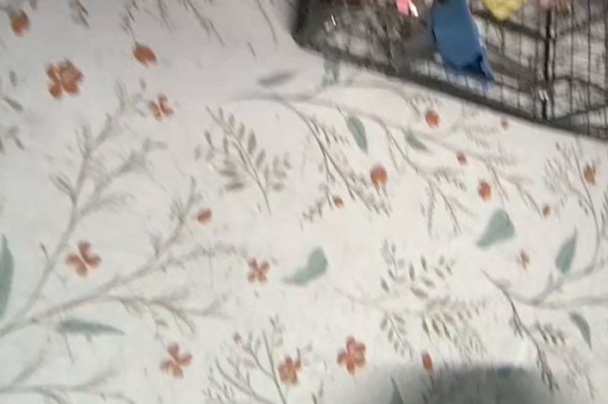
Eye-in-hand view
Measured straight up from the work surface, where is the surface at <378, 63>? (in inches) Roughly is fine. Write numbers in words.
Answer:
zero inches
